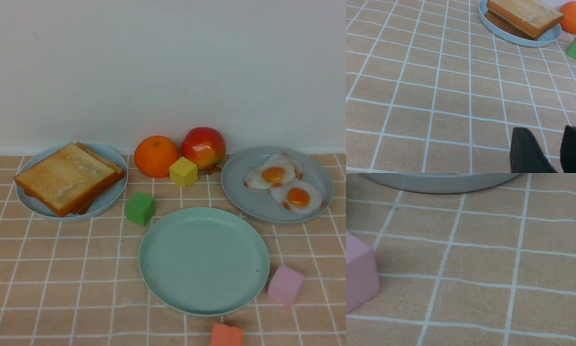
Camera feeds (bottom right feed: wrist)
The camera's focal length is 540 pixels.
deeper object, the point at (x=463, y=289) vs the point at (x=535, y=203): The point at (x=535, y=203).
the point at (x=506, y=230) z distance from camera: 38.6 cm.
camera-to-point at (x=551, y=263) distance: 35.7 cm.
distance between the point at (x=429, y=319) and the point at (x=551, y=263): 9.5 cm.
the point at (x=461, y=228) behind the point at (x=429, y=319) (depth): 7.3 cm.
